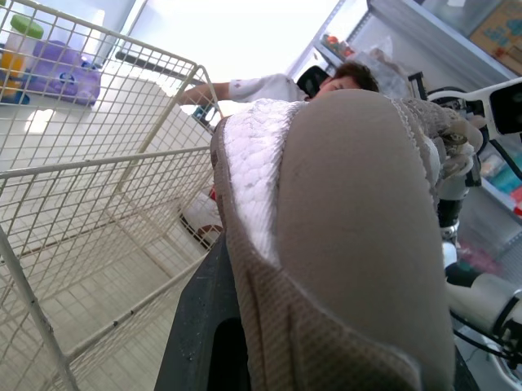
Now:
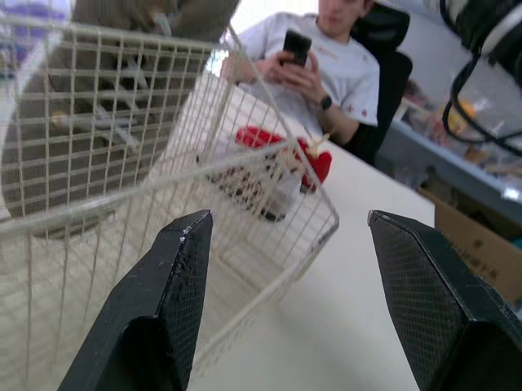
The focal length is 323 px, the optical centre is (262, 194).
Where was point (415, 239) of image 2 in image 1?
on the gripper
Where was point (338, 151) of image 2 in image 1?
hidden
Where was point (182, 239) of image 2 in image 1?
on the gripper
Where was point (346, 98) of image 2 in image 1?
hidden
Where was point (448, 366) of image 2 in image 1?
on the gripper
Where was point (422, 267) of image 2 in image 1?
on the gripper
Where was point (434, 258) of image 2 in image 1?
on the gripper
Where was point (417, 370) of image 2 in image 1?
on the gripper
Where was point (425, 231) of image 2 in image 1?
on the gripper
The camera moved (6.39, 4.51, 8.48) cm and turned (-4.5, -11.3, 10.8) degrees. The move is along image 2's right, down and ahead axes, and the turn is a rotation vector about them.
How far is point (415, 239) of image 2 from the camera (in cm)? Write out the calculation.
Same point in image 1: it moves with the camera, so can't triangulate
Estimated depth ≈ 7.5 cm
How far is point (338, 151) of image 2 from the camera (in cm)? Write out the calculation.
Same point in image 1: hidden, so can't triangulate
Estimated depth ≈ 77.1 cm
